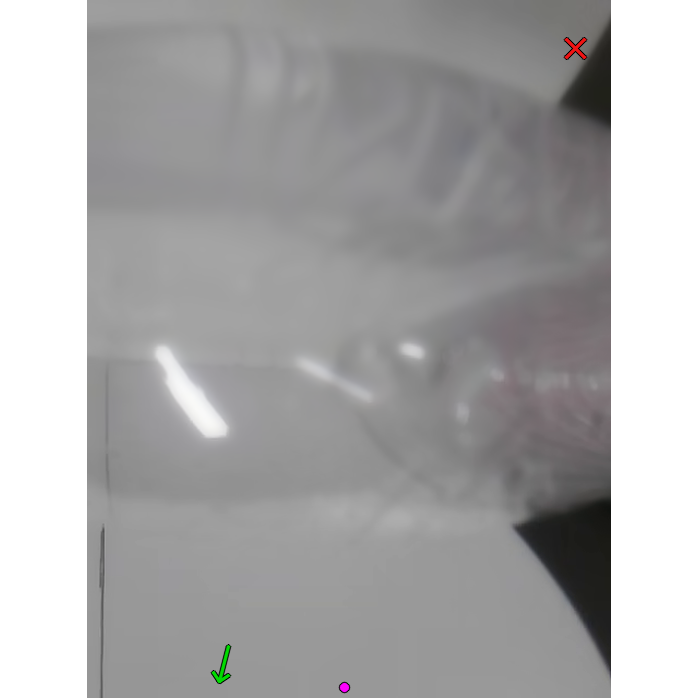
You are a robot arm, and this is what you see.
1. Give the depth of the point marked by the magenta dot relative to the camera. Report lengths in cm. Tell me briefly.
The point marked by the magenta dot sits about 27.1 centimetres away.
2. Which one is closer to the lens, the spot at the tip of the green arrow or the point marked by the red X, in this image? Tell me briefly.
The closer one is the point marked by the red X.
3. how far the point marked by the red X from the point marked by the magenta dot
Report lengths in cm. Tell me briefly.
Looks like 29.9 centimetres.
